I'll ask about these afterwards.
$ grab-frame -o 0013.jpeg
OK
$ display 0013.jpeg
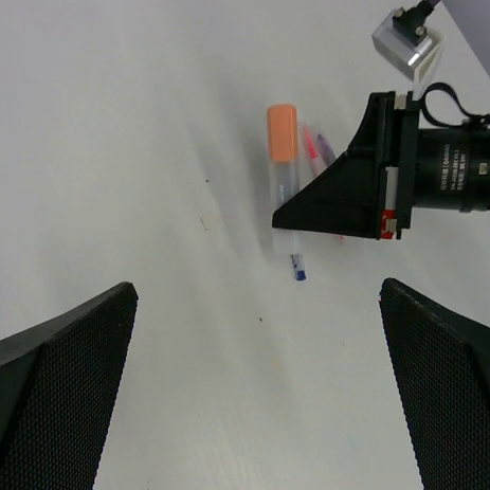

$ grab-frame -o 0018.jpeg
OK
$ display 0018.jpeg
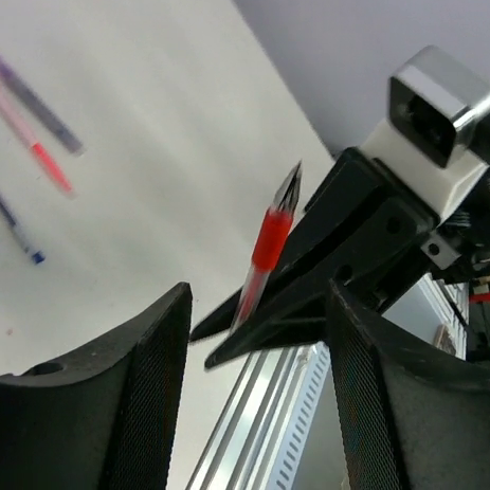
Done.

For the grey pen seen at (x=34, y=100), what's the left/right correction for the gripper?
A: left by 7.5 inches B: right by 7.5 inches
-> A: left by 7.5 inches
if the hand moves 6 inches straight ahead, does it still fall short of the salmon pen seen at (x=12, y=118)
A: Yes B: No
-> A: Yes
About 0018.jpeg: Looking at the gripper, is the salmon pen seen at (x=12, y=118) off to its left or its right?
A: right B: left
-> B: left
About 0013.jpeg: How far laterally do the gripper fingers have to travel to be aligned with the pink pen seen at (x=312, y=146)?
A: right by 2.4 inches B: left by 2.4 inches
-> A: right by 2.4 inches
